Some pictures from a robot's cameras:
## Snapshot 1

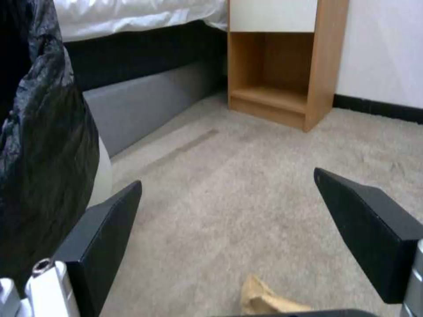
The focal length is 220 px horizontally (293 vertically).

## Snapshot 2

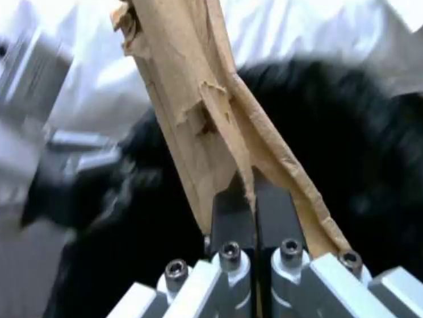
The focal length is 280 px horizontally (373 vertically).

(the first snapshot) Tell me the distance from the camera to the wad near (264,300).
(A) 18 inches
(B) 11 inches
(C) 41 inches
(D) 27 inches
B
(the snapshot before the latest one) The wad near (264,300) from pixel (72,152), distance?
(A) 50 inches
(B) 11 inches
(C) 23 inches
B
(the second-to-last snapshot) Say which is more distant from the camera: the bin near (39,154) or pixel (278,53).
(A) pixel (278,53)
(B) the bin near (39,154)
A
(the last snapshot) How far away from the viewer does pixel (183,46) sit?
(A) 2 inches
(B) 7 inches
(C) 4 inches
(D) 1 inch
C
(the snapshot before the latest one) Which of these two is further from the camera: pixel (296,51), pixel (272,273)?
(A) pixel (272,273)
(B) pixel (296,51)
B
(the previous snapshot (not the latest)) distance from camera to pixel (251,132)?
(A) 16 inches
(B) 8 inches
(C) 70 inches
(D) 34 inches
D
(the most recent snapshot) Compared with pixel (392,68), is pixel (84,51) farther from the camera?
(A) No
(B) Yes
A
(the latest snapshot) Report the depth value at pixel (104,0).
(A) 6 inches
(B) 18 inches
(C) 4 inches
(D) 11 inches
B
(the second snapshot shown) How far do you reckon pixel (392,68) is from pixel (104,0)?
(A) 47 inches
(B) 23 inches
B
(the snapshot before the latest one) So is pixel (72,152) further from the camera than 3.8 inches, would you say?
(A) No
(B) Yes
B
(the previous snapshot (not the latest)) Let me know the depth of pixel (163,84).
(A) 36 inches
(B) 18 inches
A
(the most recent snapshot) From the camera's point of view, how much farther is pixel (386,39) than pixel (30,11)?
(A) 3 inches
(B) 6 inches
B
